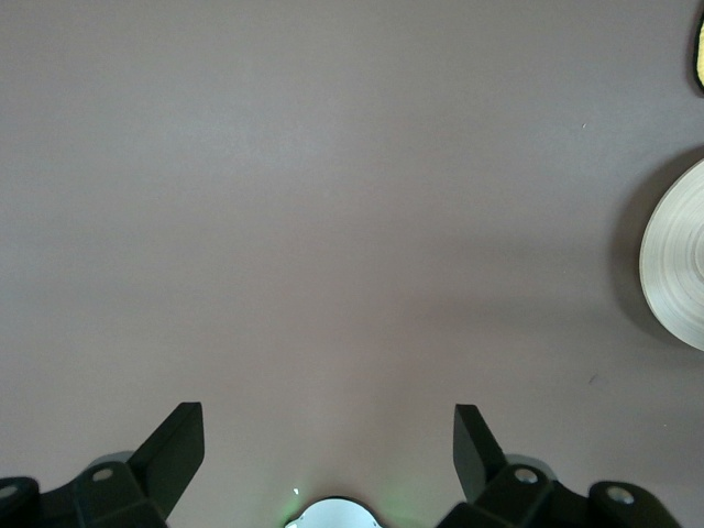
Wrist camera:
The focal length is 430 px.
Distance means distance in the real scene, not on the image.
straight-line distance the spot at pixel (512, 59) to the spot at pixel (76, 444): 93.4cm
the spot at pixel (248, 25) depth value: 58.8cm
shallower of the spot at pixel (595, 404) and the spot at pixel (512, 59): the spot at pixel (512, 59)
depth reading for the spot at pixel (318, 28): 58.2cm
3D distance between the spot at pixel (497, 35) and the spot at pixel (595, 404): 56.4cm
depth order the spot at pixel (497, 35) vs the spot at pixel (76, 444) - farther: the spot at pixel (76, 444)
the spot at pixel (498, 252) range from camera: 62.5cm
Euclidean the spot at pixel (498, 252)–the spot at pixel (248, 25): 47.9cm
